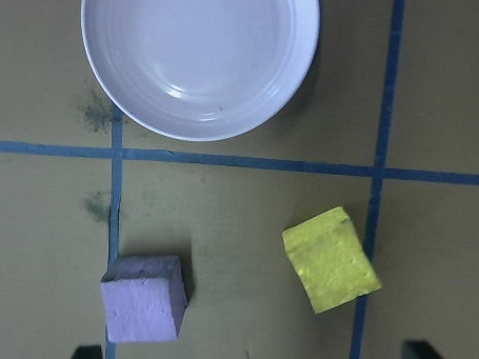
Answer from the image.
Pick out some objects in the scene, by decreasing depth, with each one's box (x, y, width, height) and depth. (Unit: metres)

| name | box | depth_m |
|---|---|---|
| purple cube | [101, 256, 86, 87] | 0.415 |
| yellow cube | [282, 206, 99, 108] | 0.398 |

